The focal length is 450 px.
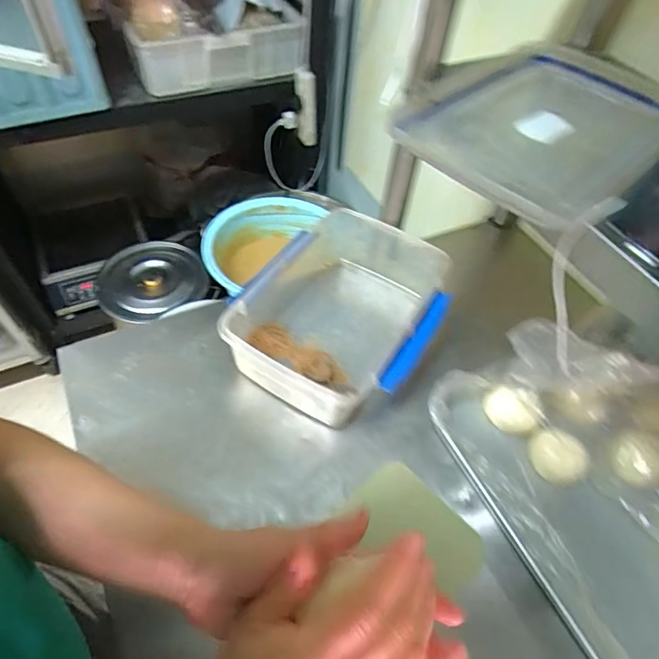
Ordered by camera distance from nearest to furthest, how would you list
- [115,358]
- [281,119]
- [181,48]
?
[115,358] → [181,48] → [281,119]

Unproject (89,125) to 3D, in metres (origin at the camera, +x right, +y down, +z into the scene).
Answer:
(-0.597, -0.503, 1.140)

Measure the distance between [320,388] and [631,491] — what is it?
1.320ft

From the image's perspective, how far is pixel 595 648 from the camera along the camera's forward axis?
17.59 inches

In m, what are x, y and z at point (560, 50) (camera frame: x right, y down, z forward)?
(0.295, -0.354, 0.609)

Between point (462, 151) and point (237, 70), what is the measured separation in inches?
39.51

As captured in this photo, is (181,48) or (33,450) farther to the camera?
(181,48)

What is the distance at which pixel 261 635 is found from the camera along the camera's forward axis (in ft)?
0.722

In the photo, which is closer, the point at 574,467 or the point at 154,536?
the point at 154,536

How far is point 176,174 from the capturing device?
5.695ft

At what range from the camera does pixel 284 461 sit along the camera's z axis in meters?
0.556

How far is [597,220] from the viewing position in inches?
15.75

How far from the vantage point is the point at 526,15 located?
90.0cm

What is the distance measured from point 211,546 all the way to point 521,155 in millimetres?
445

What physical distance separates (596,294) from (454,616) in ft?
1.856

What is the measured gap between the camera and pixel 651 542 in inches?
19.25

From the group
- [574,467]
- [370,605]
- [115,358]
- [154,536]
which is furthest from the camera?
[115,358]

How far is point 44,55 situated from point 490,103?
2.162 ft

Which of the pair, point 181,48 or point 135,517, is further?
point 181,48

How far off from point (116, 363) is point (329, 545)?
500mm

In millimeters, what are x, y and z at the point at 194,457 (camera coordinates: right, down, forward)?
(-168, 160, 550)

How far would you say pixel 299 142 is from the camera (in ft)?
4.564

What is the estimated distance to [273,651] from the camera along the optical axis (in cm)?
21.1
